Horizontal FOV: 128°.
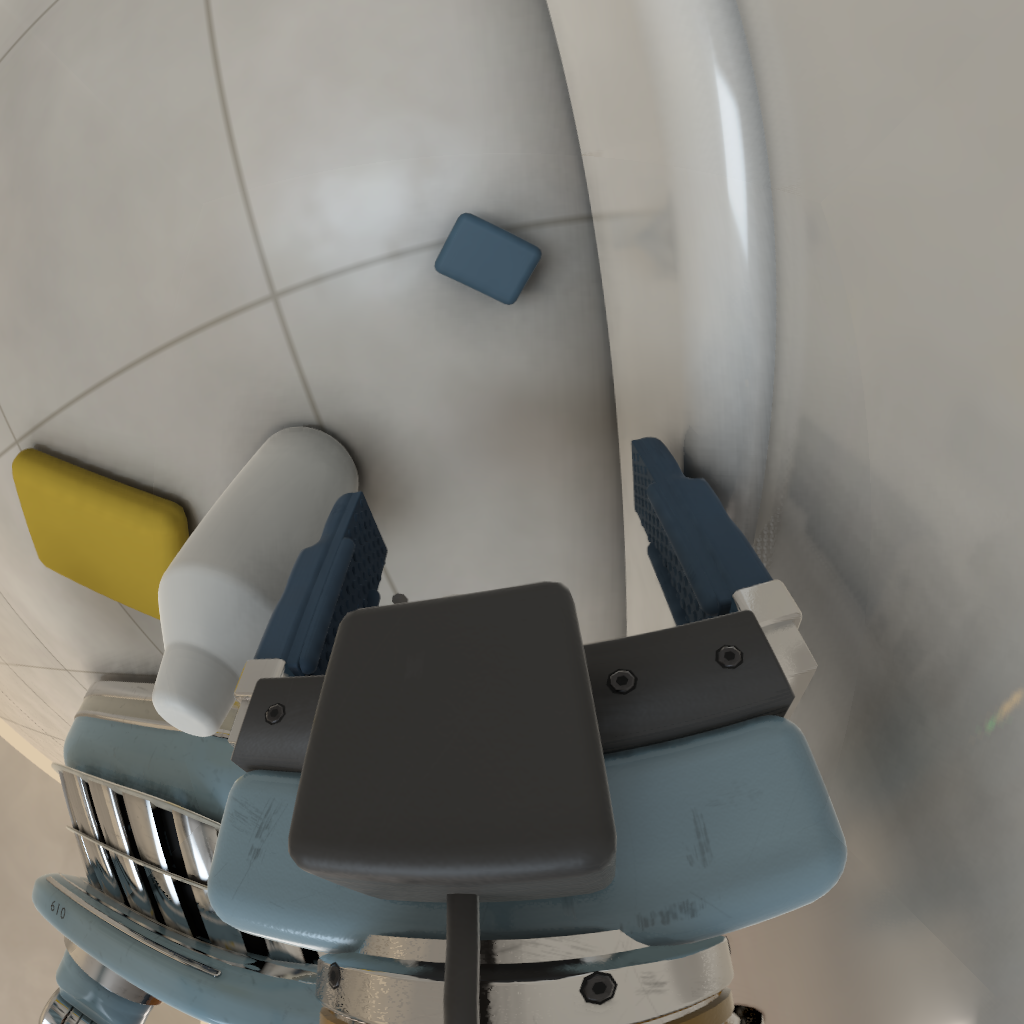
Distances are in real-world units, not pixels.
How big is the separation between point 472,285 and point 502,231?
2.7cm

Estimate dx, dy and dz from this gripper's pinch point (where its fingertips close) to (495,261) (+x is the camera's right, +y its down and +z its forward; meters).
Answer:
(-0.003, -0.101, 0.015)

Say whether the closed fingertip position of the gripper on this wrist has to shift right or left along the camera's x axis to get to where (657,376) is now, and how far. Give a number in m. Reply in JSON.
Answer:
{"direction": "right", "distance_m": 0.054}

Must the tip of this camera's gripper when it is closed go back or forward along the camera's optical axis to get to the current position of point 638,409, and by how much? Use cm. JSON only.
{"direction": "forward", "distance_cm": 2.8}

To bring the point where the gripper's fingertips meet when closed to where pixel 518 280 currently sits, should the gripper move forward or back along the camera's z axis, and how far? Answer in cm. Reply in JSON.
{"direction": "forward", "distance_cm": 2.0}

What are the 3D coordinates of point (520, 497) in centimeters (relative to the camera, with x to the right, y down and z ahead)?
(0.5, -0.9, 29.1)

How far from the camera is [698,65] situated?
61mm

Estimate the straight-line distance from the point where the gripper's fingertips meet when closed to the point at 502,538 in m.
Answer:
0.153

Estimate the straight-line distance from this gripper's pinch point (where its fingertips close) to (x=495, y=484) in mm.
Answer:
127

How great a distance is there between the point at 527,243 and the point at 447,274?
0.037 metres

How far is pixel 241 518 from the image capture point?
174 mm

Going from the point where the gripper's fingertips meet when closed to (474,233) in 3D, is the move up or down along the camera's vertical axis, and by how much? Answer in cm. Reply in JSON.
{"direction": "up", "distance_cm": 11.1}

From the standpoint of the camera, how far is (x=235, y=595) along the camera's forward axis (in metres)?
0.149

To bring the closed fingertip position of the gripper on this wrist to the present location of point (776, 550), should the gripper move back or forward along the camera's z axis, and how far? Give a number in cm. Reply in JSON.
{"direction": "back", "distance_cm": 3.8}

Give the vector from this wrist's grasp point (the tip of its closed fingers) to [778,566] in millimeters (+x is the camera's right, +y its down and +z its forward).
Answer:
(83, 21, -39)

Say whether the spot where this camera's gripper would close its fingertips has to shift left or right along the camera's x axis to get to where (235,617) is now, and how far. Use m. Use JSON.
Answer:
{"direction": "left", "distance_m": 0.101}

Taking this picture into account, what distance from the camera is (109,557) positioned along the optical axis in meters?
0.266

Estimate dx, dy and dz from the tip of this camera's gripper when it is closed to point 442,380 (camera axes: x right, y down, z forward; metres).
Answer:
(-0.035, -0.068, 0.086)

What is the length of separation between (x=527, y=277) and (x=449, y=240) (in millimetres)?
37

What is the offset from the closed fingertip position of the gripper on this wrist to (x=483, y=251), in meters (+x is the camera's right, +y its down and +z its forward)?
(-0.008, -0.104, 0.012)
